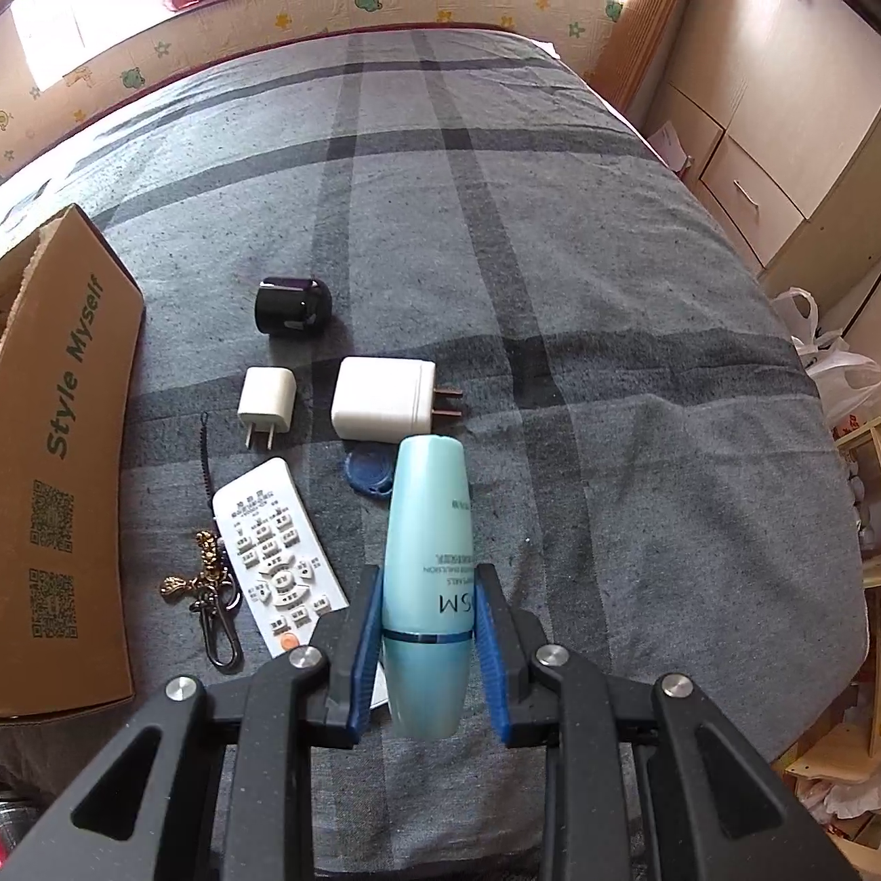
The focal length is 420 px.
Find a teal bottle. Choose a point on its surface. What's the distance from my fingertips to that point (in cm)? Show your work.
Where the fingertips would meet: pixel (432, 586), depth ≈ 12.9 cm
Teal bottle: pixel (430, 575), depth ≈ 10.5 cm
Ahead = object depth - fingertip depth = 10.5 - 12.9 = -2.4 cm
Right of the fingertips ≈ -0.1 cm
Down from the fingertips ≈ -1.0 cm
Straight-line distance = √(ahead² + right² + down²) = √((-2.4)² + (-0.1)² + (-1.0)²) = 2.6 cm
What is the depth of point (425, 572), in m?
0.105
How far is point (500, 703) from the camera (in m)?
0.073
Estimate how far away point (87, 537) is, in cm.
17.0
